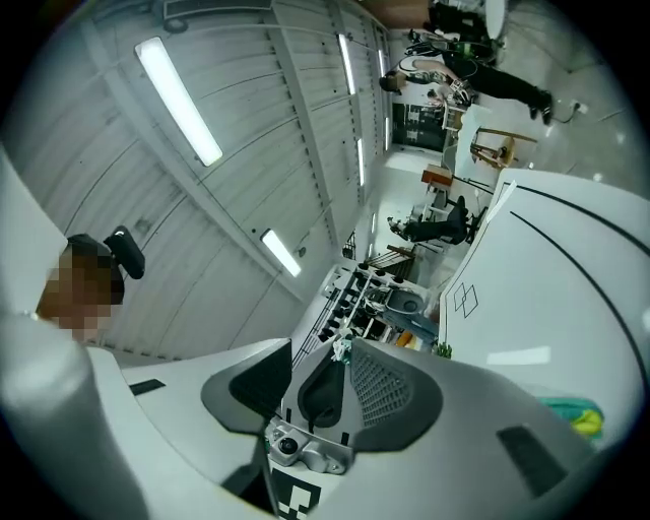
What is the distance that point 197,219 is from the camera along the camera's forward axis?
1.328 metres

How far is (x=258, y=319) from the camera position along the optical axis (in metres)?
2.754

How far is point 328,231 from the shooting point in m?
3.928

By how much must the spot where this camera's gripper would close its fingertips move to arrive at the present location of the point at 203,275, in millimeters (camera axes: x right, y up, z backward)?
(-1415, -83, -1486)

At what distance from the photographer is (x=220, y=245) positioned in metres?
1.676

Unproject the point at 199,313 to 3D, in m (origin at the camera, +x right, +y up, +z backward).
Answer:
(-1.595, -0.643, -1.657)

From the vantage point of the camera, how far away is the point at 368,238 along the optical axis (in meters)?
4.652

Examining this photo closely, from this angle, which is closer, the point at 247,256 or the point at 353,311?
the point at 247,256

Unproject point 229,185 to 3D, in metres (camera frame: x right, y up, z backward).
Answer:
(-1.049, 0.905, -1.483)

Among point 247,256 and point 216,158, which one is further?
point 247,256

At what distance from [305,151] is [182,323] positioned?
3118 millimetres

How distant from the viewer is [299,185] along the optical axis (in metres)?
2.442

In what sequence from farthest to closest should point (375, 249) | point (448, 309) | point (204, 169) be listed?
point (375, 249)
point (204, 169)
point (448, 309)

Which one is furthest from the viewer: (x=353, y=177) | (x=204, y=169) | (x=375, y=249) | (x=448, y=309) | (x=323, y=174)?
(x=375, y=249)

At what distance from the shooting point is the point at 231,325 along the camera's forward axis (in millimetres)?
2204

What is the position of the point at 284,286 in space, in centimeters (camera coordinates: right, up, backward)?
(-70.1, -43.8, -291.8)

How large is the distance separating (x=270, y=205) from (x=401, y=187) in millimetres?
3903

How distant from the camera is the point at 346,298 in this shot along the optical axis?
3.195 metres

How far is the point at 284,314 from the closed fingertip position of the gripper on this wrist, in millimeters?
3714

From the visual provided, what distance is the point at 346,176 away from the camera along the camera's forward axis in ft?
12.001

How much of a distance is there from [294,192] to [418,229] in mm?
1973

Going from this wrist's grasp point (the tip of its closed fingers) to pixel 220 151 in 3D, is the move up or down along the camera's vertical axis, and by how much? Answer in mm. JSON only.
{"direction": "up", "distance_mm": 994}

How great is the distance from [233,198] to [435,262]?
13.691 ft

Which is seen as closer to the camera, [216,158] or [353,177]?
[216,158]

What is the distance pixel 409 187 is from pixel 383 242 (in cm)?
185.3

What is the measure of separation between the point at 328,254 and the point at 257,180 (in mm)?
2988

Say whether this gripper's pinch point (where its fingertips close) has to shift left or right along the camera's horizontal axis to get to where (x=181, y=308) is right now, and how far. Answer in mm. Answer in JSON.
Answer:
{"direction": "left", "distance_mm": 1659}
